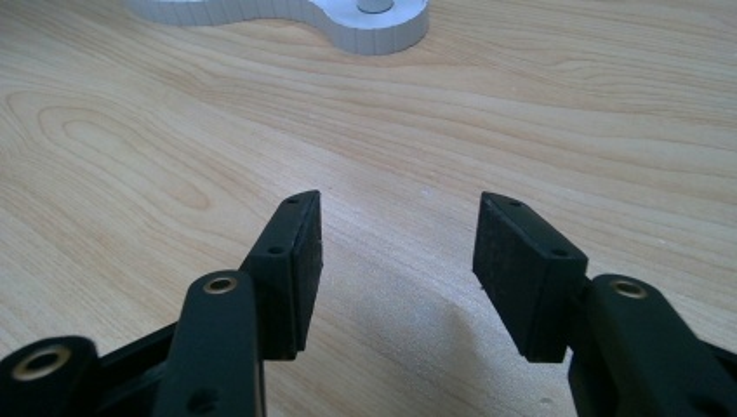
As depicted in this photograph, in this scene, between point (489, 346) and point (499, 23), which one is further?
point (499, 23)

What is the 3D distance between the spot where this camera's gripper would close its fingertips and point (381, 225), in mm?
29

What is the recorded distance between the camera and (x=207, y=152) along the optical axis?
16.9cm

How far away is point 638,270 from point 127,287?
0.175m

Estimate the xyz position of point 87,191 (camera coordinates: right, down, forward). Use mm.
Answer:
(-119, -7, 160)

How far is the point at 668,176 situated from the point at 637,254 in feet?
0.138

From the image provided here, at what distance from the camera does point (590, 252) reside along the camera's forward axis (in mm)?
129

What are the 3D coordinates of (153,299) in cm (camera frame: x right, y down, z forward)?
(-7.3, 3.1, 12.9)

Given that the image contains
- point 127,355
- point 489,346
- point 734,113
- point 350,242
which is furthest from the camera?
point 734,113

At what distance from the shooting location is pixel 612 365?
54mm

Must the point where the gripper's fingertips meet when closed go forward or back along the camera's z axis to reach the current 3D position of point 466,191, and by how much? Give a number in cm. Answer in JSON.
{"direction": "forward", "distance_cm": 3.5}

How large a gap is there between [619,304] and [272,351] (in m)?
0.064

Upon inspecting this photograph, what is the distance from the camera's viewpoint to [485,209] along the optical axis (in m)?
0.094

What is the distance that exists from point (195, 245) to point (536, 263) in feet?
0.388

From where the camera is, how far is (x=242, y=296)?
0.214 feet

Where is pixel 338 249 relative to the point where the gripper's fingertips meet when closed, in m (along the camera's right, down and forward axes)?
(-0.019, 0.008, 0.023)

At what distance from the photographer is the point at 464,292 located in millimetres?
123

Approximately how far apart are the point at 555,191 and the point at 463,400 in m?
0.085

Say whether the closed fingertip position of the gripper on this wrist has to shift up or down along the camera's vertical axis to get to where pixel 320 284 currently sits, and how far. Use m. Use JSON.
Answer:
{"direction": "down", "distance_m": 0.019}

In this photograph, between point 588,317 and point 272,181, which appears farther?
point 272,181

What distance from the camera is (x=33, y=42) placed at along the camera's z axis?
0.235 m

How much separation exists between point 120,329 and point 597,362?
135 millimetres

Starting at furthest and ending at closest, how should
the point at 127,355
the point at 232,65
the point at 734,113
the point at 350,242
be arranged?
the point at 232,65, the point at 734,113, the point at 350,242, the point at 127,355

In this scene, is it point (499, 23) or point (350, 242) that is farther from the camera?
point (499, 23)

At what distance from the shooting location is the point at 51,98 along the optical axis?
20.0cm

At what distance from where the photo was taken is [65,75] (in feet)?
0.697

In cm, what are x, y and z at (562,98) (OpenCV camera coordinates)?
(9.1, -5.1, 17.5)
